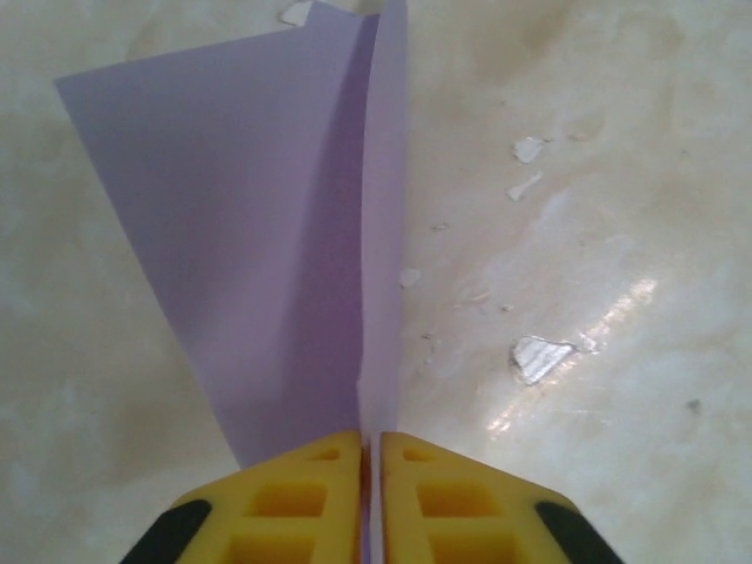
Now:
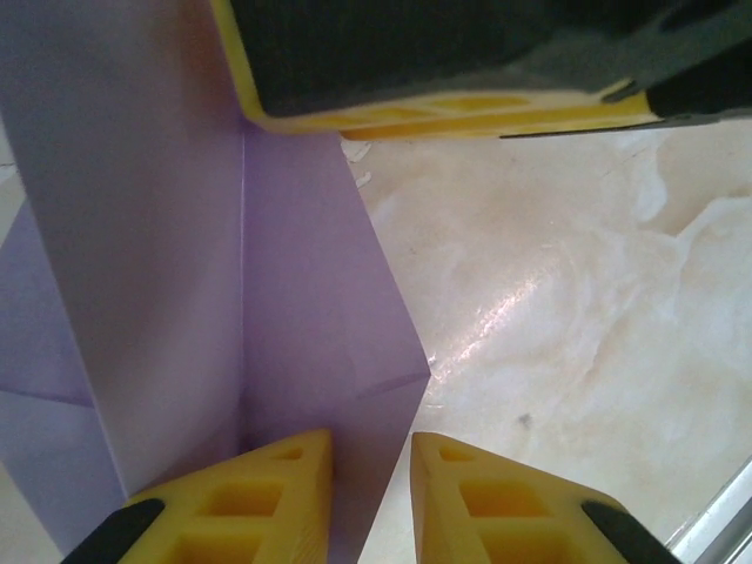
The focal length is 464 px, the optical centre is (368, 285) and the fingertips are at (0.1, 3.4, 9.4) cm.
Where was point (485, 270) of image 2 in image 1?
[656, 259]
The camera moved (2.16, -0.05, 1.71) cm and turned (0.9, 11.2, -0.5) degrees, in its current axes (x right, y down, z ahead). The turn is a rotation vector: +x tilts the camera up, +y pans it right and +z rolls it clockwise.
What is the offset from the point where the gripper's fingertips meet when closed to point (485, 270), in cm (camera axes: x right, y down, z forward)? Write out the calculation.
Same point in image 1: (656, 259)
Lens distortion: small
With the camera's turn undone = (656, 259) rotated by (-0.9, -11.2, 0.5) degrees = (543, 270)
Parallax in x = 543 - 485 = 58 px
Pixels from centre = 543 - 368 = 175 px
Depth = (focal length * move right - pixels from centre * move ahead) / parallax = (464 * 2.16 - 175 * 1.71) / 58 = (1002.24 - 299.25) / 58 = 702.99 / 58 = 12.1 cm
Right of the camera = (x - centre x) * depth / focal length = (485 - 368) * 12.1 / 464 = 3.1 cm
Down from the camera = (y - centre y) * depth / focal length = (270 - 285) * 12.1 / 464 = -0.4 cm
Offset = (right, down, depth) - fingertips = (3.1, -0.4, 12.1) - (0.1, 3.4, 9.4) = (3.0, -3.8, 2.7) cm
Between the fingers? no
